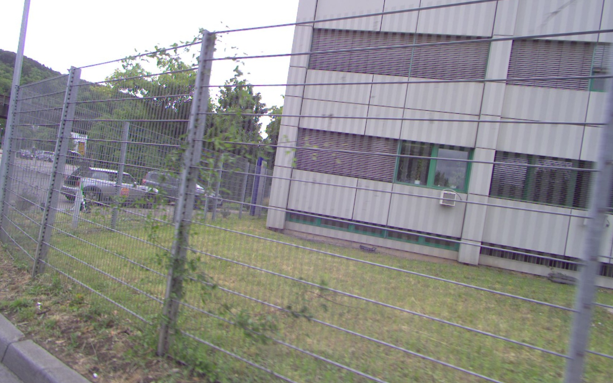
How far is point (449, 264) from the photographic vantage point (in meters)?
13.2

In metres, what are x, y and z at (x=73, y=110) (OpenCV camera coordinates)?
(-2.76, -0.92, 4.27)

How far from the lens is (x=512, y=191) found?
13712 mm

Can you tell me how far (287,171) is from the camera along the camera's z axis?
49.1 feet

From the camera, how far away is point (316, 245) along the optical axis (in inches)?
502

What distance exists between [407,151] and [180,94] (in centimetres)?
1548

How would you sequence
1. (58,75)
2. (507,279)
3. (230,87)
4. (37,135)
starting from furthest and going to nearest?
(507,279)
(37,135)
(58,75)
(230,87)

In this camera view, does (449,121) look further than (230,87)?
No

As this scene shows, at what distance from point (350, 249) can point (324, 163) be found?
3.69 m

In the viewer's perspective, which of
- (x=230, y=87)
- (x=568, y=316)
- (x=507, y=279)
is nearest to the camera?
(x=230, y=87)

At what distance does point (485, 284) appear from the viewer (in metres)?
9.07

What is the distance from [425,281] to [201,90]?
6.44 meters

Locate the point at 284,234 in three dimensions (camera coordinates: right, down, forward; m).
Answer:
(-0.92, 1.70, 14.80)

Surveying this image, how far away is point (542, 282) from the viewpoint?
39.0 ft

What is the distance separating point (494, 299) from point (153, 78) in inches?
262

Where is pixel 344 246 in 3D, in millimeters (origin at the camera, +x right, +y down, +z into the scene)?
(1476, 2090, 14293)

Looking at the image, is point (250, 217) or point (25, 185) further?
point (250, 217)

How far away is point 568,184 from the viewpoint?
13.2 metres

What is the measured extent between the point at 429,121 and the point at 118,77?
122 inches

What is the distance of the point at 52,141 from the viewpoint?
14.5 ft

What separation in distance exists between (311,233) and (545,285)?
8101 mm

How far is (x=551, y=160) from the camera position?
44.3 ft

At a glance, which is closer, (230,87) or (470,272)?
(230,87)
